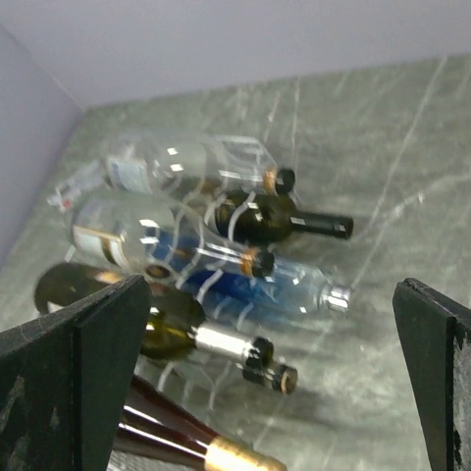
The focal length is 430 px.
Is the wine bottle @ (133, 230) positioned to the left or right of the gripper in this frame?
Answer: left
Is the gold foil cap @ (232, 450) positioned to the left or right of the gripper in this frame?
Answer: left
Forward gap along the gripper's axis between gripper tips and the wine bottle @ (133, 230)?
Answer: 21.2 cm
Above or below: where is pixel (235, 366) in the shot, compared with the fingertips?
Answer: below
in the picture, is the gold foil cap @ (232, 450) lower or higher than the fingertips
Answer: lower
